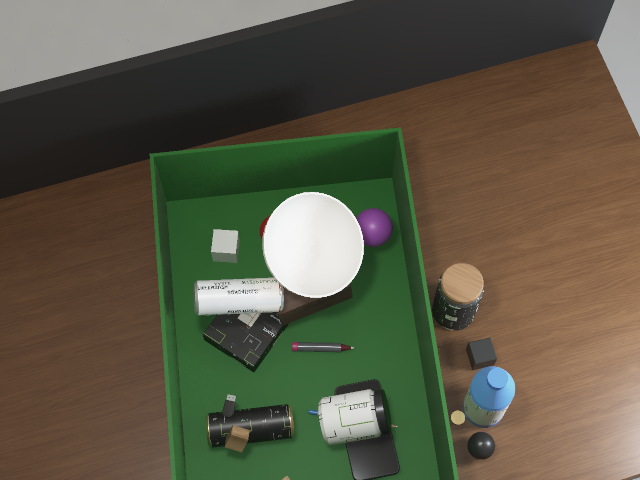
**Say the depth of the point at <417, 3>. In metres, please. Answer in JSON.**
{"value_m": 1.85}

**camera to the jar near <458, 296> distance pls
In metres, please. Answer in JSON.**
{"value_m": 1.79}

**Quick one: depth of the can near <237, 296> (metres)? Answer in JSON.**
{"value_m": 1.77}

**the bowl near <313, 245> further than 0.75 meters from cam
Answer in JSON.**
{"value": true}

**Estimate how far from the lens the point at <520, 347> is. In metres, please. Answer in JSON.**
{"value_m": 1.90}

